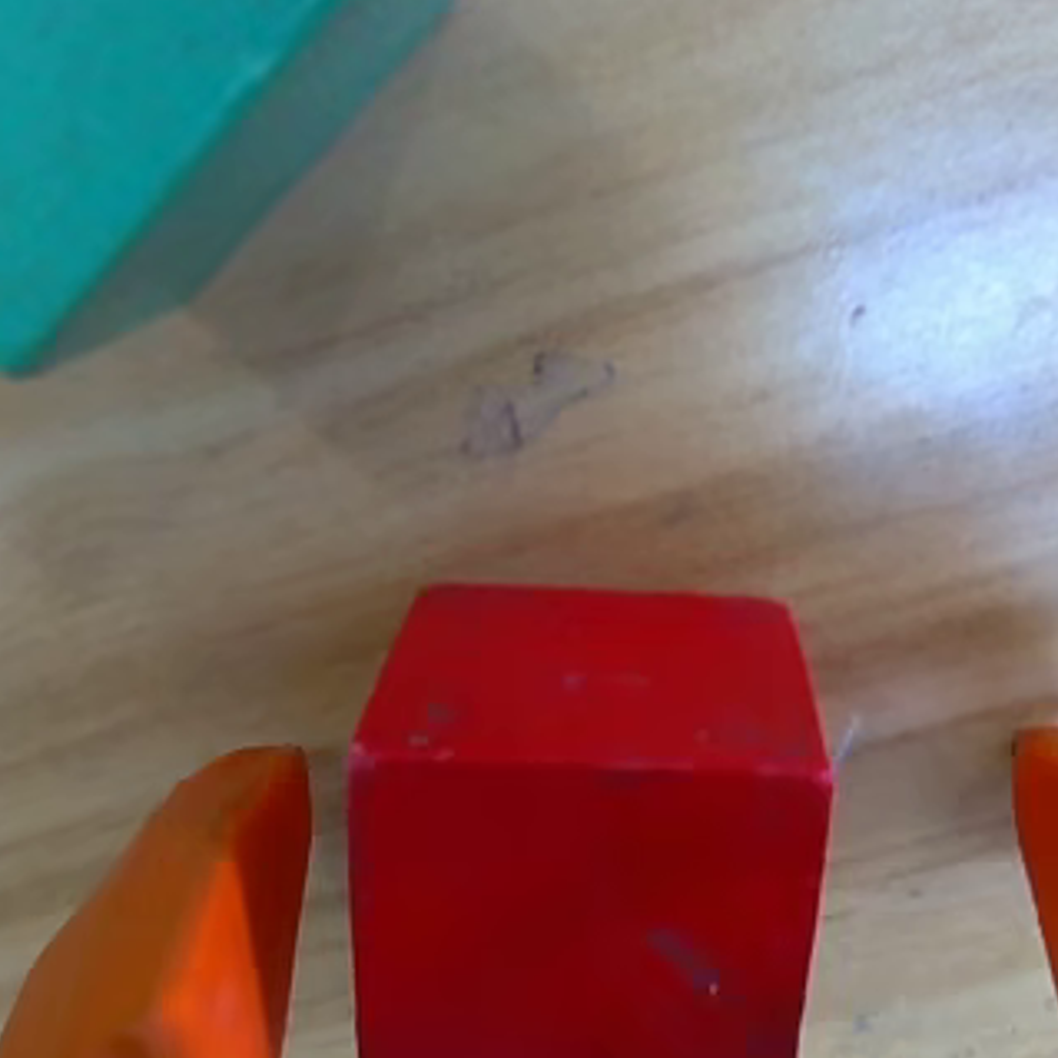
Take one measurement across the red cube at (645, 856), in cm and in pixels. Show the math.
Actual size ≈ 3.9 cm
Endpoints: (348, 852), (822, 859)
Size in the image = sqrt((822 - 348)^2 + (859 - 852)^2) = 474 px
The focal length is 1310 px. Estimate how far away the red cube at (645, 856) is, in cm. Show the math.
Depth = focal length * actual size / size in the image = 1310 * 3.9 / 474 = 10.8 cm
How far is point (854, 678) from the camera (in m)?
0.144
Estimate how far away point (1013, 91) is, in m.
0.119
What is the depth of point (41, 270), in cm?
9.0
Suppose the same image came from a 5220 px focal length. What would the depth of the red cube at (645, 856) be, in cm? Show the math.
Depth = focal length * actual size / size in the image = 5220 * 3.9 / 474 = 42.9 cm
